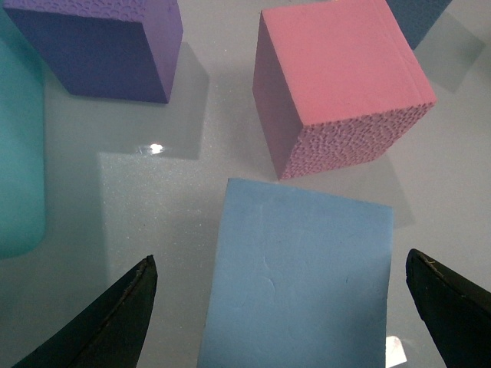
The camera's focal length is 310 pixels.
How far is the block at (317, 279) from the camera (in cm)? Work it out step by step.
Actual span ≈ 5.5 cm
Endpoints: (214, 272), (387, 284)
Span in the image = √((387 − 214)² + (284 − 272)²) = 173 px
Distance from the camera = focal length × actual span / span in the image = 310 × 5.5 / 173 = 9.9 cm
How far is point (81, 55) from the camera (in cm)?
14.8
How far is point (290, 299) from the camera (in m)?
0.093
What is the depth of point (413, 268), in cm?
9.7
